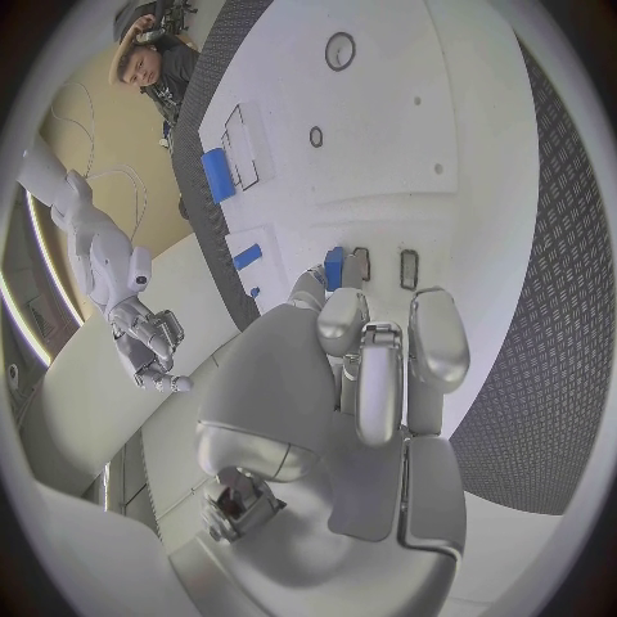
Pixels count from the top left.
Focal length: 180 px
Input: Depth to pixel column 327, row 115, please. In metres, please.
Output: about 0.087 m
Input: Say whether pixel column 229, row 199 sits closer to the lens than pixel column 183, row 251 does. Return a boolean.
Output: true
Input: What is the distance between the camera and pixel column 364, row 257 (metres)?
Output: about 0.123 m
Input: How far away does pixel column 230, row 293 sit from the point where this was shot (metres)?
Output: about 0.507 m
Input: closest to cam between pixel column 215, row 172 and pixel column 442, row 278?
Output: pixel column 442, row 278
